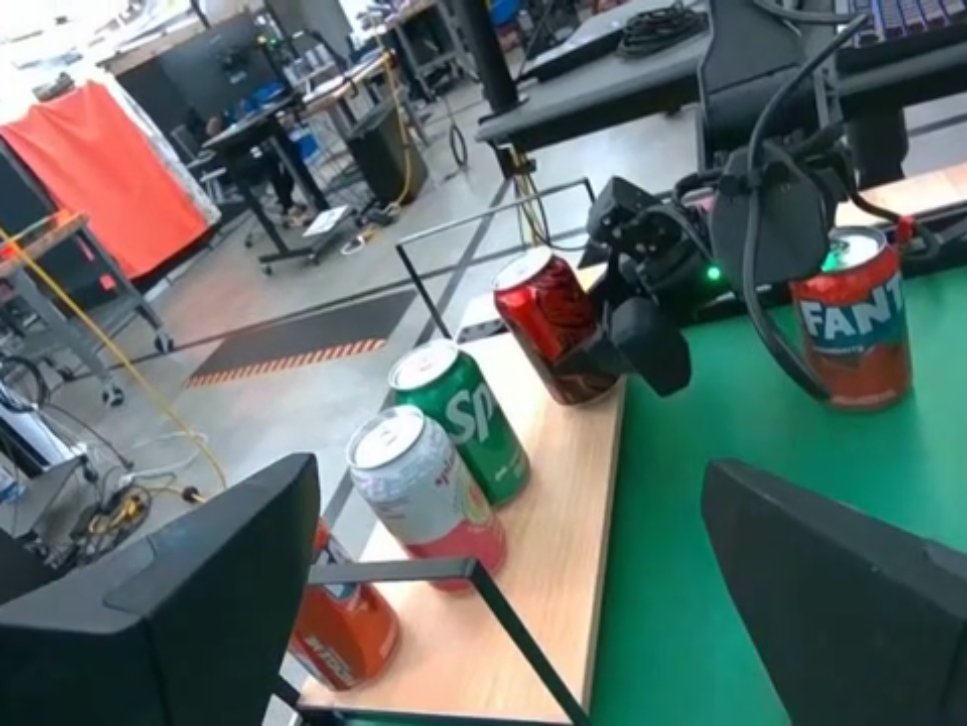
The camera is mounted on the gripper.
Input: Suppose the picture is mirrored left-to-right. Is the red canned beverage at (847,301) then to the right or left of the green can at (436,376)?
A) left
B) right
Output: A
Input: Two claims: the green can at (436,376) is to the left of the red canned beverage at (847,301), or the green can at (436,376) is to the right of the red canned beverage at (847,301), from the camera's view. Which direction appears in the false claim: right or left?
A) right
B) left
Output: A
